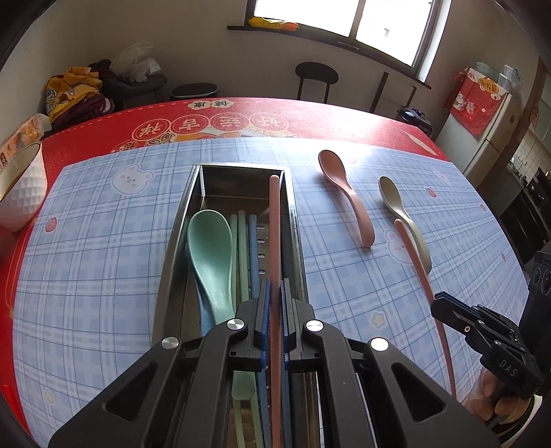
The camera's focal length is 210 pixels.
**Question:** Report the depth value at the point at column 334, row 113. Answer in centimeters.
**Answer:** roughly 44.8 cm

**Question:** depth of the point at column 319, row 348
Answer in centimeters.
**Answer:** roughly 7.0 cm

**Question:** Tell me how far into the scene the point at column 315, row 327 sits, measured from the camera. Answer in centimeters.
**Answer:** roughly 7.8 cm

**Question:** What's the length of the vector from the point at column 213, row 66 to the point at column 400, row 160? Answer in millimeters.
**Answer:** roughly 1018 mm

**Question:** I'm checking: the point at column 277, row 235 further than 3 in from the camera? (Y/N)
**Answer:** Y

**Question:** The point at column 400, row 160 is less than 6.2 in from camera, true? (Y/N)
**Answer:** N

